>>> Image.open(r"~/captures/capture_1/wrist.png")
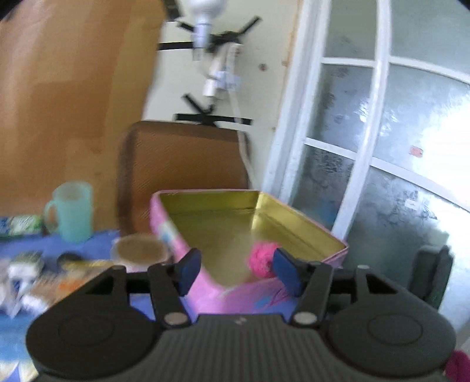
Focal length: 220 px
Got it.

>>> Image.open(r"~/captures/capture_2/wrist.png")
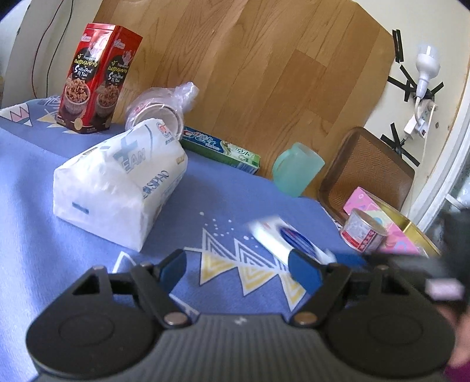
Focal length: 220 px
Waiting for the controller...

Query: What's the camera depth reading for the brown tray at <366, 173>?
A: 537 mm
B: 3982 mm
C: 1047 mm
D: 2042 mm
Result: A
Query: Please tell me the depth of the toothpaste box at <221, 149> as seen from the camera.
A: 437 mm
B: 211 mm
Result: A
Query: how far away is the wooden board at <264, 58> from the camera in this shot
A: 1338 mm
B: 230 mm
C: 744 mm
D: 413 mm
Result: D
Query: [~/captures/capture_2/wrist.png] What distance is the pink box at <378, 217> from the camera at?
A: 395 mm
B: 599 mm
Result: A
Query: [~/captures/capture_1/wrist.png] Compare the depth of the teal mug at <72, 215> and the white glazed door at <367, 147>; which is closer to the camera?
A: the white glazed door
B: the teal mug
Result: B
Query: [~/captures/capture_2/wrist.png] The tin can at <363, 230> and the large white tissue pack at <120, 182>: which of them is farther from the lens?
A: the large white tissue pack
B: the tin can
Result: B
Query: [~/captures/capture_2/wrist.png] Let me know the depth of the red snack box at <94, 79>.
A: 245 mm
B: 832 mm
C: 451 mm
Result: A
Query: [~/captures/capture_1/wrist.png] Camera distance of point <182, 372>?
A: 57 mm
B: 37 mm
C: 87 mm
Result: B
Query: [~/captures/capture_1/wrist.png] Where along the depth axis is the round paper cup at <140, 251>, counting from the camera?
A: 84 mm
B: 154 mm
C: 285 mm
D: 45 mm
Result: C
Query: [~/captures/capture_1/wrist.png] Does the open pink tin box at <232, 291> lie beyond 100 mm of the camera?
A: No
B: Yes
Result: B
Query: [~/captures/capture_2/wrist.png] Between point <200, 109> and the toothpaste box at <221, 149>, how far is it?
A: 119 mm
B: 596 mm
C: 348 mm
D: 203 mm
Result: A
